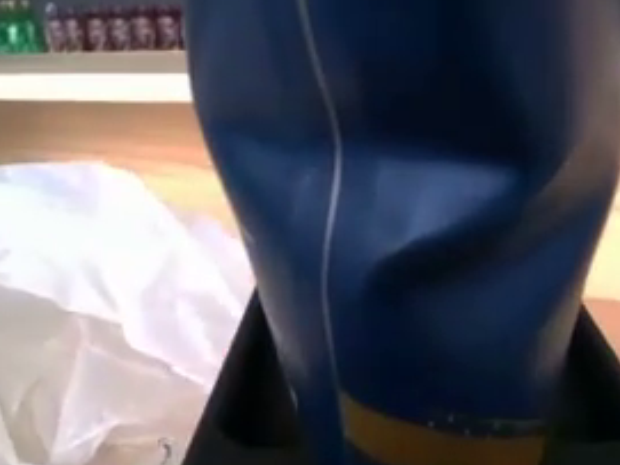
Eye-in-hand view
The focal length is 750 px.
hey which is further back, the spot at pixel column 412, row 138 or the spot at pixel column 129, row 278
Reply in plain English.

Between the spot at pixel column 412, row 138 and the spot at pixel column 129, row 278, the one lying at greater depth is the spot at pixel column 129, row 278.

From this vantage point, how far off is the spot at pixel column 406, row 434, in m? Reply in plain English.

The estimated depth of the spot at pixel column 406, row 434 from the camera is 0.064 m.

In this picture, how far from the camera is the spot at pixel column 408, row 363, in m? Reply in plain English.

Looking through the camera, the spot at pixel column 408, row 363 is about 0.060 m away.

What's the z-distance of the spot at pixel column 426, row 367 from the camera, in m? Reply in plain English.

From the viewpoint of this photo, the spot at pixel column 426, row 367 is 0.060 m away.

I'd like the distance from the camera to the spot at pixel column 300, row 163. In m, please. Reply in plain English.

In camera coordinates, the spot at pixel column 300, row 163 has a depth of 0.056 m.

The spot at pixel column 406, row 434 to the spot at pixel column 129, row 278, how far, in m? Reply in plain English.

The distance separating the spot at pixel column 406, row 434 and the spot at pixel column 129, row 278 is roughly 0.284 m.

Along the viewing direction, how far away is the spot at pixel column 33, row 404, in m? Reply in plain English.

The estimated depth of the spot at pixel column 33, row 404 from the camera is 0.393 m.

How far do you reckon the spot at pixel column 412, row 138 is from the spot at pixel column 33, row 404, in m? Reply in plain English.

The Euclidean distance from the spot at pixel column 412, row 138 to the spot at pixel column 33, row 404 measures 0.385 m.

